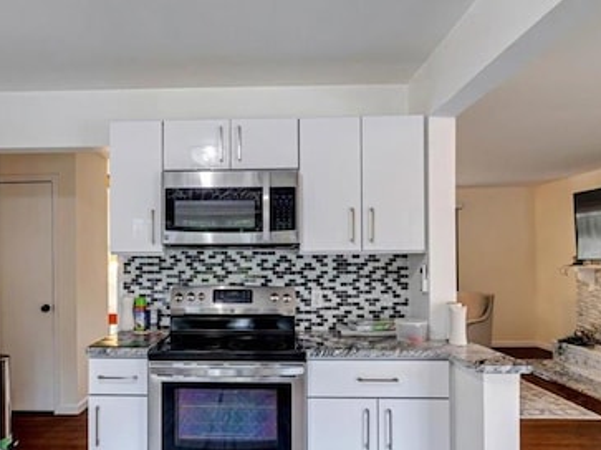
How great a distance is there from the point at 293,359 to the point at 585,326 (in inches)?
224

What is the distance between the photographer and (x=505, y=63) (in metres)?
2.28

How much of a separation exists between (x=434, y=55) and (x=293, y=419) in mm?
2030

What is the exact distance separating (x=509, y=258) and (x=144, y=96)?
6.43 m

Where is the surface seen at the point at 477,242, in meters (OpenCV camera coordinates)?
(2.61, 0.29, 7.99)

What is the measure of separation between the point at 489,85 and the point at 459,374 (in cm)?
136

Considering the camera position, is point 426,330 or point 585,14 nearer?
point 585,14

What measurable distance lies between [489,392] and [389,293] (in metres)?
1.13

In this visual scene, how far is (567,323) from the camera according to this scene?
23.9 feet

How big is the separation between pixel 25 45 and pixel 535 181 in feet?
22.6

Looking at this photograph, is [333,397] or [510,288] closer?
[333,397]

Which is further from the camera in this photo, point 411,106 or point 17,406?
point 17,406

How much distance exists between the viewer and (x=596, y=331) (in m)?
6.58

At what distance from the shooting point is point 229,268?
3104 mm

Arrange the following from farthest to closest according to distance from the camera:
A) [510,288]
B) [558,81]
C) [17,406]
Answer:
[510,288]
[17,406]
[558,81]

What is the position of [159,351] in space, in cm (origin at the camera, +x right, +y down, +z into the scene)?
(-70, 63, 238)

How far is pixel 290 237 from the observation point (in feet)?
9.06

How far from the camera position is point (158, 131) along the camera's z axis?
285cm

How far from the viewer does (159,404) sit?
7.69ft

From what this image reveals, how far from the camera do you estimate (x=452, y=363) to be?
253 cm

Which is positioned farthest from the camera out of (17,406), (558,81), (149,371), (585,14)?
(17,406)

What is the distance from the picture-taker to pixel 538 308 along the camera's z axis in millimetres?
7941

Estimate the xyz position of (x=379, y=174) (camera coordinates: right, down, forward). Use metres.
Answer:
(0.43, -0.28, 2.95)
